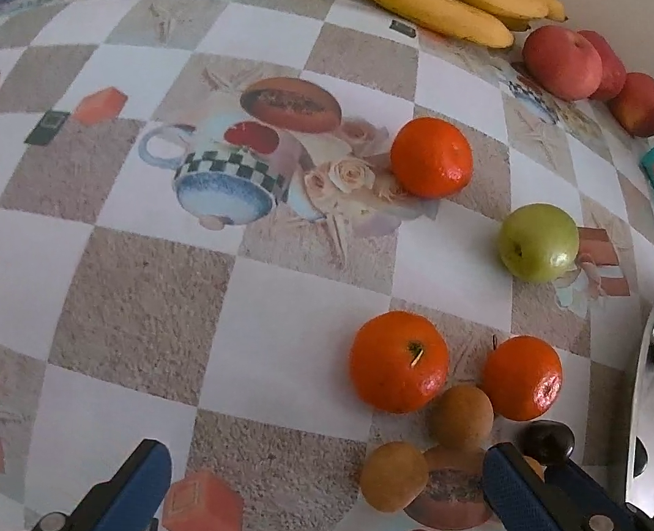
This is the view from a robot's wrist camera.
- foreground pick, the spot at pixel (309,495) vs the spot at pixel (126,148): spot at pixel (309,495)
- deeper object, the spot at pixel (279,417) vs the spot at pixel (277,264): spot at pixel (277,264)
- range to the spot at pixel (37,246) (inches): 5.2
